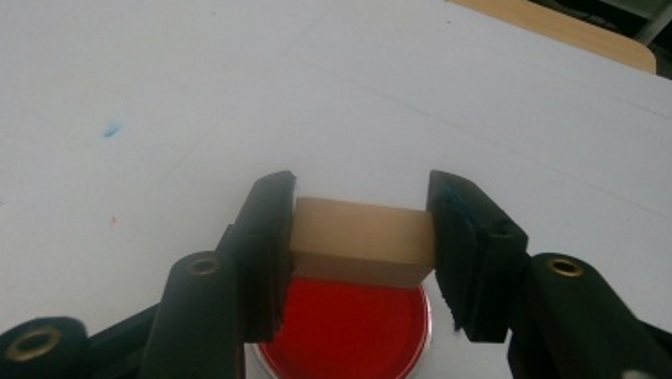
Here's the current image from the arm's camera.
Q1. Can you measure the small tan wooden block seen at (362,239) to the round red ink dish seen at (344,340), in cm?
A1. Around 8.3 cm

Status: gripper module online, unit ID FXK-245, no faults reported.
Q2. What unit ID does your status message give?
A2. The unit ID is FXK-245.

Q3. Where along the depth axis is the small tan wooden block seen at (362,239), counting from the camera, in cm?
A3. Around 9.0 cm

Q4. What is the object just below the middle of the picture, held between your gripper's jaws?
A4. A tan wooden block

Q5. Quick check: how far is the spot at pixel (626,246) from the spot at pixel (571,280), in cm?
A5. Around 20.5 cm

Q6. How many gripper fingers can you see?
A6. Two

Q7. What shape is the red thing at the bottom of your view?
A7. Round

